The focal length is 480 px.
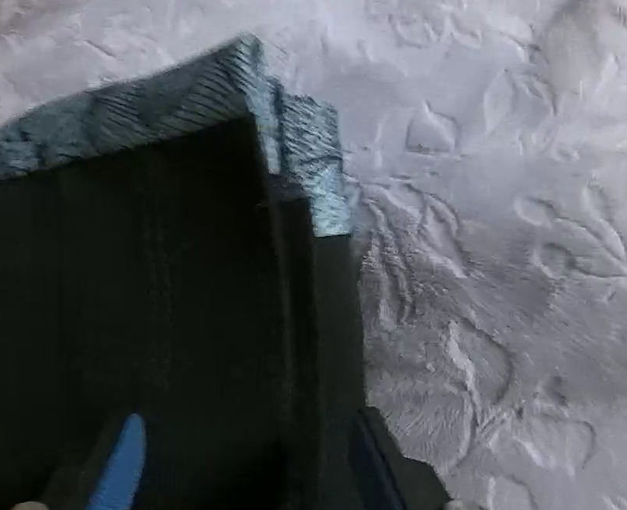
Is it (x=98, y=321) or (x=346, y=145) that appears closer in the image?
(x=98, y=321)

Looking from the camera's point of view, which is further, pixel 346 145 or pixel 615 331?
pixel 346 145

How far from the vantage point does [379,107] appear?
215 mm

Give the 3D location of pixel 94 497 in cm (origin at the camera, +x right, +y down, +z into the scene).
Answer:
(-3.8, 4.3, 7.0)

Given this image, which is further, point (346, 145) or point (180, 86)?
point (346, 145)

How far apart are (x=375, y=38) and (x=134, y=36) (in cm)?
14.4

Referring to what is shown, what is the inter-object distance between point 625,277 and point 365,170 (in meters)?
0.12

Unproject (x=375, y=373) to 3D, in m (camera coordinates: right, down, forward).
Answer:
(0.025, 0.046, 0.183)

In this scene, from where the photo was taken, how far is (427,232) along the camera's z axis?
0.18 meters

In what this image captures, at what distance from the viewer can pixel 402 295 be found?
0.18 m

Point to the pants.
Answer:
(100,330)

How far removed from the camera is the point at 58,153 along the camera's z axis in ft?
0.59

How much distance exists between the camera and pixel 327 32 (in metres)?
0.23

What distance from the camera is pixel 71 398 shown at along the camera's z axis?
0.16m

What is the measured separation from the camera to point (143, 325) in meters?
0.16

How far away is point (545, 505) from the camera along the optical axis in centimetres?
15.6

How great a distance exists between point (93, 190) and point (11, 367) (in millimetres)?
86

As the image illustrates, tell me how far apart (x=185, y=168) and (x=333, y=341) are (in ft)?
0.25
